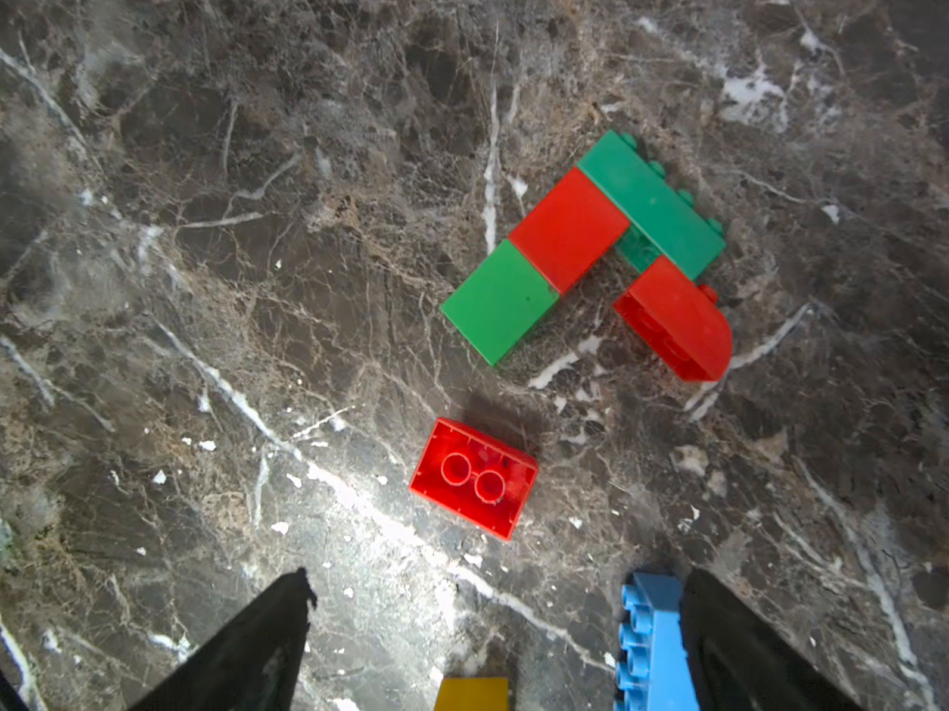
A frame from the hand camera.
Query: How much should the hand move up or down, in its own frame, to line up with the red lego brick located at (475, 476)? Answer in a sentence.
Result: In the tool frame, the vertical correction needed to align with the red lego brick located at (475, 476) is 3.2cm down.
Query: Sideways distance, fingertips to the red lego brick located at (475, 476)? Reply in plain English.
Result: 0.6cm left to line up with the red lego brick located at (475, 476).
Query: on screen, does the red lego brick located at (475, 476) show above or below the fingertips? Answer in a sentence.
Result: The red lego brick located at (475, 476) appears above the fingertips in the camera image.
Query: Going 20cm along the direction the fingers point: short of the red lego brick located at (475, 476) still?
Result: no
